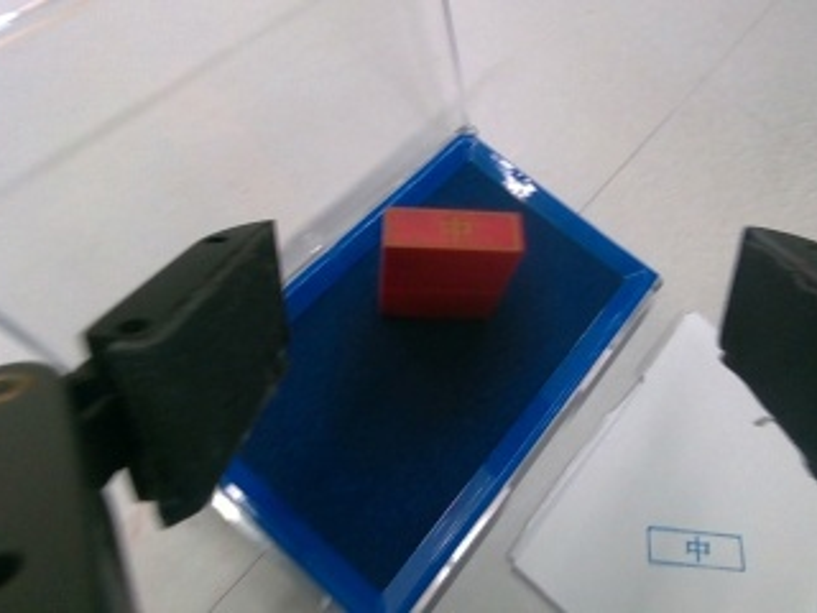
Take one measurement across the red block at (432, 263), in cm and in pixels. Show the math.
Actual size ≈ 3.3 cm
Endpoints: (381, 263), (519, 263)
Size in pixels = 519 − 381 = 138 px
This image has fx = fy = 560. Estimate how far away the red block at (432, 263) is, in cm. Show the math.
Distance from the camera = focal length × actual size / size in pixels = 560 × 3.3 / 138 = 13.4 cm
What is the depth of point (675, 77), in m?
0.245
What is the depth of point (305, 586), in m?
0.143
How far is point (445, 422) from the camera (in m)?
0.151
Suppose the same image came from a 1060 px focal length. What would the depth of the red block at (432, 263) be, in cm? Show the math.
Distance from the camera = focal length × actual size / size in pixels = 1060 × 3.3 / 138 = 25.3 cm
